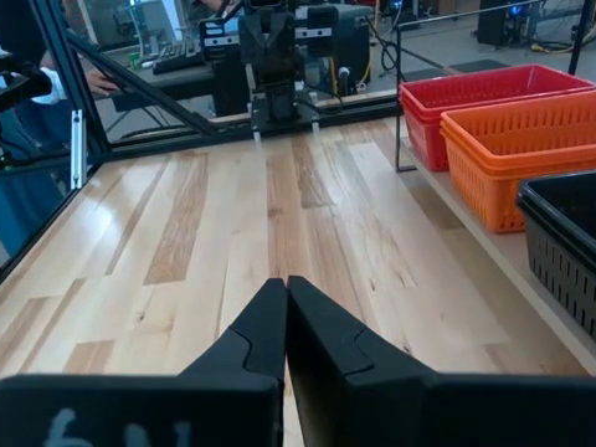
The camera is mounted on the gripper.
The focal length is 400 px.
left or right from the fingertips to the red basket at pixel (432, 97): Right
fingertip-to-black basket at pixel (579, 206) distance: 0.25 m
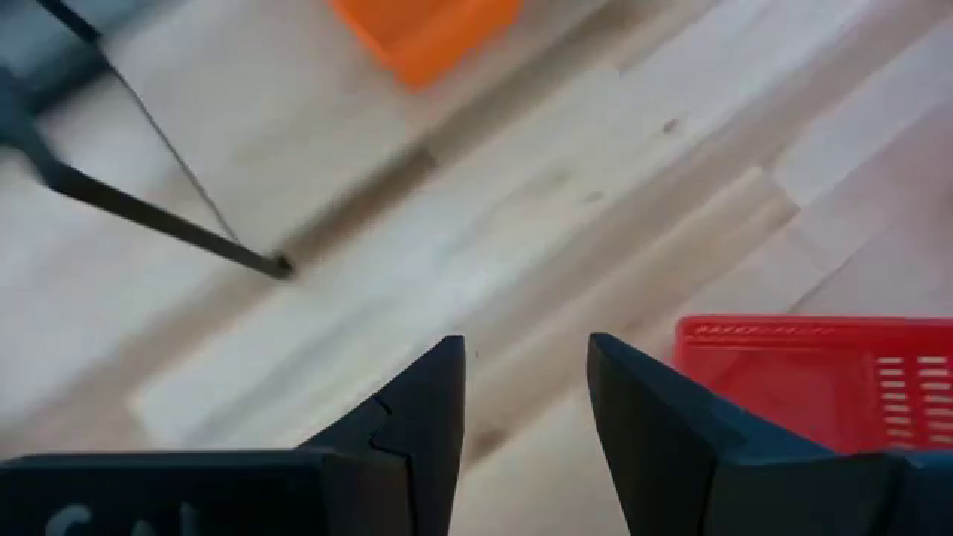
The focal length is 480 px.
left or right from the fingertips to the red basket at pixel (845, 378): Right
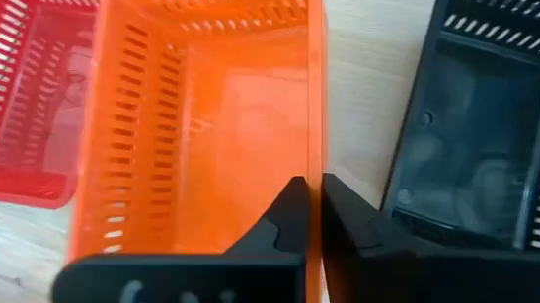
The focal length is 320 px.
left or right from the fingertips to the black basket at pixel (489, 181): Right
